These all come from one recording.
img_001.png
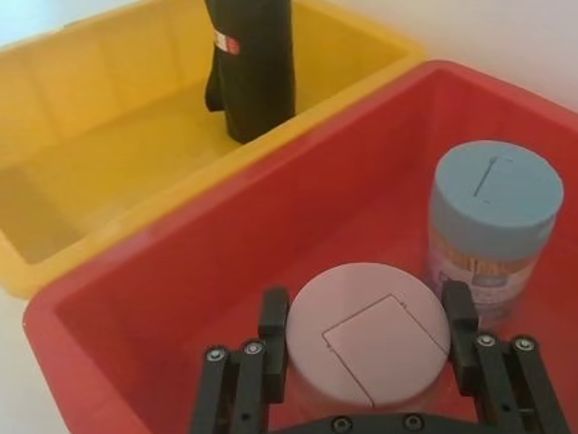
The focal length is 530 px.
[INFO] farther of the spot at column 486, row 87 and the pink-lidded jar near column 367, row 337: spot at column 486, row 87
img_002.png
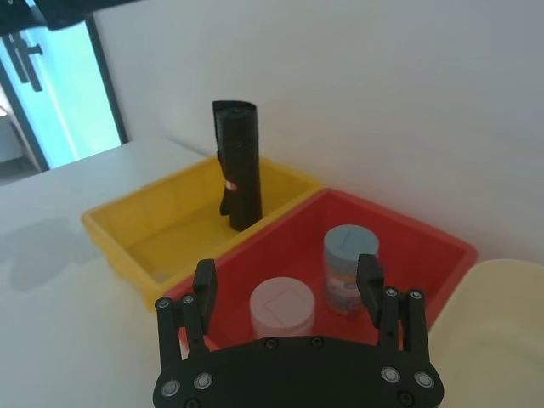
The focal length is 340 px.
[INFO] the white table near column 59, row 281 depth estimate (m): 0.390
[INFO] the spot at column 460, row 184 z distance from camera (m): 0.340
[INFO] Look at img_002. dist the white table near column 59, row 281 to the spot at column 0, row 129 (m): 1.915
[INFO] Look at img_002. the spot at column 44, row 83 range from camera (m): 1.259
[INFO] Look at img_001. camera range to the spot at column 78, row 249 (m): 0.201
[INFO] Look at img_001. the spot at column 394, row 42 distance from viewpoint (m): 0.299
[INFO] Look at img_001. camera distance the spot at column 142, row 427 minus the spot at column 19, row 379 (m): -0.089
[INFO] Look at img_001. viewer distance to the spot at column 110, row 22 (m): 0.332
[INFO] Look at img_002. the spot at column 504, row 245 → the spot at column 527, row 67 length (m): 0.169
